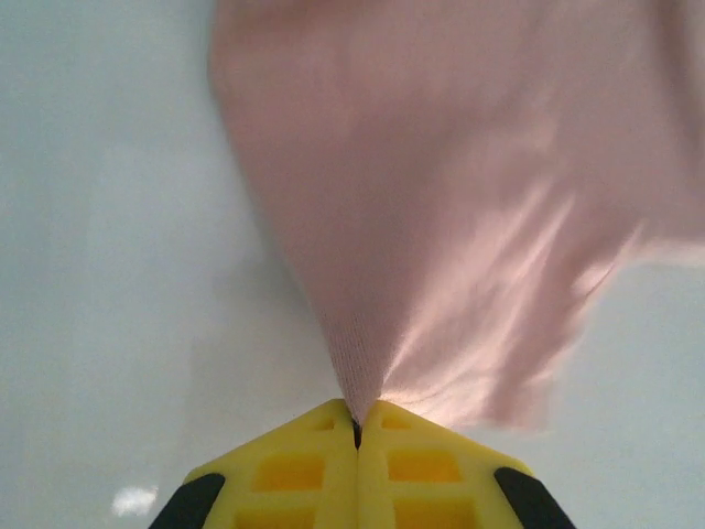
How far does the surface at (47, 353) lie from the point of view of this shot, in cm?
16.5 centimeters.
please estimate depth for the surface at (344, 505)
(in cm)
5.7 centimeters.
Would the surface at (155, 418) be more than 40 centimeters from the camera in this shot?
No.
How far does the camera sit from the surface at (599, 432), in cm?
21.7 centimeters.
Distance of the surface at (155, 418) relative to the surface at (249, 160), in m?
0.111 meters.
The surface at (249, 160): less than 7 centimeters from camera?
No.
